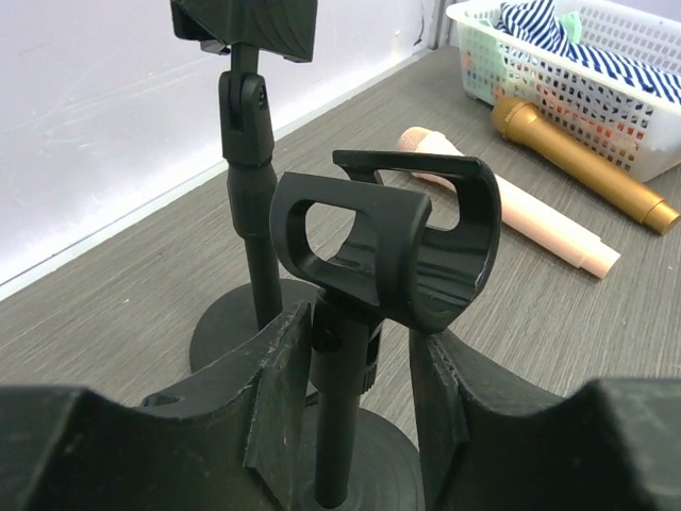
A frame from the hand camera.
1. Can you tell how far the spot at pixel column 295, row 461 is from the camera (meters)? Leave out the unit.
0.115
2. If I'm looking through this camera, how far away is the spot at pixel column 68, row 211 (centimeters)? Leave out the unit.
40.0
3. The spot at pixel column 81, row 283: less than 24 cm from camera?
No.
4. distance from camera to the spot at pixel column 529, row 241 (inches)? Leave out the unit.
16.1
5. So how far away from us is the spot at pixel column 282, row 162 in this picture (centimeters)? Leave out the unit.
49.2
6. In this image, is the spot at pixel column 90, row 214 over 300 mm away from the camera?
Yes.
